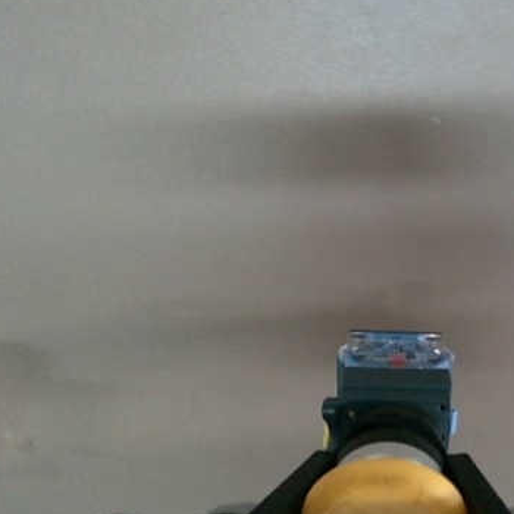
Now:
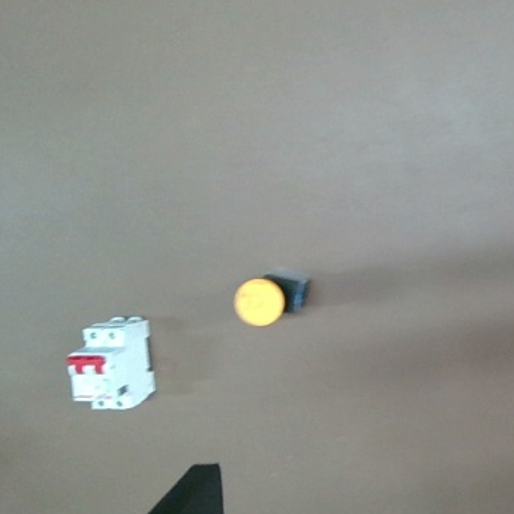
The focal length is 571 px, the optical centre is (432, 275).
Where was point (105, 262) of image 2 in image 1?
out of view
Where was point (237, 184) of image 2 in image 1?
[169, 85]
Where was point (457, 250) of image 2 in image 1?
out of view
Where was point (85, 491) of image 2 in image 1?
out of view
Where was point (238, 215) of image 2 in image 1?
[169, 153]
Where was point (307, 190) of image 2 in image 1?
[324, 118]
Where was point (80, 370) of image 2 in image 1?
out of view
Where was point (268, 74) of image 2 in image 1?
out of view
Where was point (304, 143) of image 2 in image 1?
[328, 12]
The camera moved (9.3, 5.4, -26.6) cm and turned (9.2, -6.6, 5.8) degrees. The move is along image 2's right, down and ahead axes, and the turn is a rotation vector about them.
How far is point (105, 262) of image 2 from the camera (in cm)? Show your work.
In image 1: out of view, so can't triangulate
Depth by eye ≈ 54.2 cm
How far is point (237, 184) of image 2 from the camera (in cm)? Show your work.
In image 1: (169, 85)
Lens distortion: small
Corrected for the turn = (169, 85) rotated by (-9.2, 6.6, -5.8) degrees = (241, 210)
Shift in y = 210 - 184 = 26 px
Pixels from centre = 210 - 275 = -65 px
Depth = (focal length * move down - pixels from centre * move ahead) / shift = (571 * 5.4 - (-65) * (-26.6)) / 26 = (3083.4 - 1729) / 26 = 1354.4 / 26 = 52.1 cm
